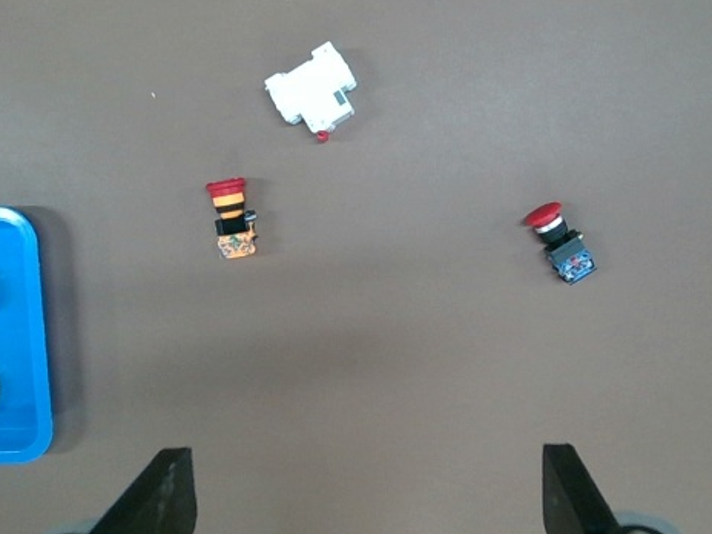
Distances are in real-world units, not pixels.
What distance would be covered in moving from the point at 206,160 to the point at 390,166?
18.7cm

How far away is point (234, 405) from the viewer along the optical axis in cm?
64.8

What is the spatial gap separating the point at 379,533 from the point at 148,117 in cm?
50.2

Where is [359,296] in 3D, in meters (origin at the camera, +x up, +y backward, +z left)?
(-0.030, -0.620, -0.005)

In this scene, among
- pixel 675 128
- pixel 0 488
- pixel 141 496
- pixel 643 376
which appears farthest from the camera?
pixel 0 488

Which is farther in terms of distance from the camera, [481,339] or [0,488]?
[0,488]

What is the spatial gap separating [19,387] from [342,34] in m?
0.501

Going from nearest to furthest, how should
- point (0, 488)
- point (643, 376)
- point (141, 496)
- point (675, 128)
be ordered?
point (141, 496)
point (675, 128)
point (643, 376)
point (0, 488)

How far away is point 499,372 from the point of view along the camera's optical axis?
620 mm

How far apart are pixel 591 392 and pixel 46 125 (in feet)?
2.054

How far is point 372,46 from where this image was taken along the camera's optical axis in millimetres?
582

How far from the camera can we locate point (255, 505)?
2.178 feet

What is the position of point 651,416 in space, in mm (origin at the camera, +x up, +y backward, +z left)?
(-160, -613, -315)

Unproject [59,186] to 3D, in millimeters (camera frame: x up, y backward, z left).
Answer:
(83, -629, 302)

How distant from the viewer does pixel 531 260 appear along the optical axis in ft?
1.966

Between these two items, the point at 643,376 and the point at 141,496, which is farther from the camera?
the point at 643,376

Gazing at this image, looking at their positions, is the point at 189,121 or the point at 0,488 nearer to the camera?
the point at 189,121

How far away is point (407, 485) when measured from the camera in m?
0.647

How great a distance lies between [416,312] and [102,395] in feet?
1.135

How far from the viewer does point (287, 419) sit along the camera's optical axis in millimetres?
646

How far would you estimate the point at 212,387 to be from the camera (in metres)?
0.647

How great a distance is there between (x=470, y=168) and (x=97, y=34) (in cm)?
39.6

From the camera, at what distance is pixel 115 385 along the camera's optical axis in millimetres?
656
